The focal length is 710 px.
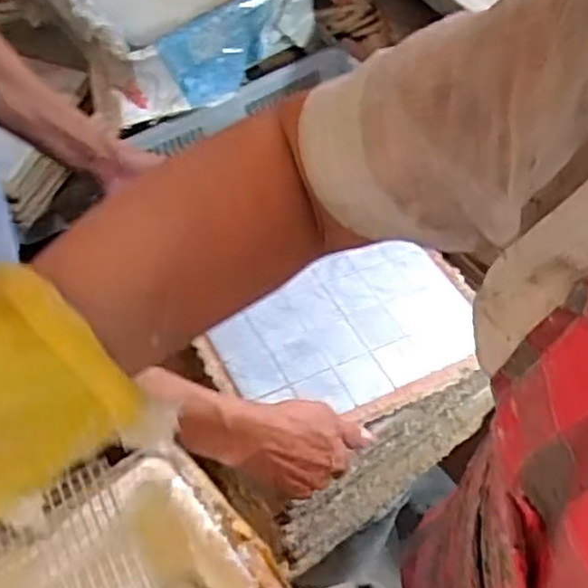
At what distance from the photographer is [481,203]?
288 millimetres

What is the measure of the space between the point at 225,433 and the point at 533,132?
42.5 centimetres

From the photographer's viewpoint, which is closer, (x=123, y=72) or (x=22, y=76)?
(x=22, y=76)

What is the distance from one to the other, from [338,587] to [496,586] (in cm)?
92.6

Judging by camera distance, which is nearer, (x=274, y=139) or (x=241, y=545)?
(x=274, y=139)

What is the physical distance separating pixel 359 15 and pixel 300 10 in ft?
2.05

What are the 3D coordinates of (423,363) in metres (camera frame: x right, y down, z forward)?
(0.143, 0.075, 0.788)

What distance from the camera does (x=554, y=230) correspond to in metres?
0.27

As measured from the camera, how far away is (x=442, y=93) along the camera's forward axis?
26.6cm

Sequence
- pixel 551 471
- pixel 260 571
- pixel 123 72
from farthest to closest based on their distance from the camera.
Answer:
pixel 123 72, pixel 260 571, pixel 551 471

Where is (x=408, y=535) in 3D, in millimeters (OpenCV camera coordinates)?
(203, 424, 1295)

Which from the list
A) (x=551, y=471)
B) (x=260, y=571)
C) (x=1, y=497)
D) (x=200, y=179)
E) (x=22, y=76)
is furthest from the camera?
(x=22, y=76)

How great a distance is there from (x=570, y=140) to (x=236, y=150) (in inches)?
5.65

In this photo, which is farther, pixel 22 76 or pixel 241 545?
pixel 22 76

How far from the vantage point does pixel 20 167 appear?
1.18 metres

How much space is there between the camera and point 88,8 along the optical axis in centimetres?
127.9

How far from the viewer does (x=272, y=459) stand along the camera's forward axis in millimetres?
627

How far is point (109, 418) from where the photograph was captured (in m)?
0.24

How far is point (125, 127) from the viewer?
4.355 feet

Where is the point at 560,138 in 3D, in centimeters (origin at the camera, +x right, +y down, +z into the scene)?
(9.2, -5.4, 24.2)

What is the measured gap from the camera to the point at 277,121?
12.71 inches

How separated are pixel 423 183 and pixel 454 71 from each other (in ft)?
0.16

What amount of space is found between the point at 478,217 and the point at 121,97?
111.5cm
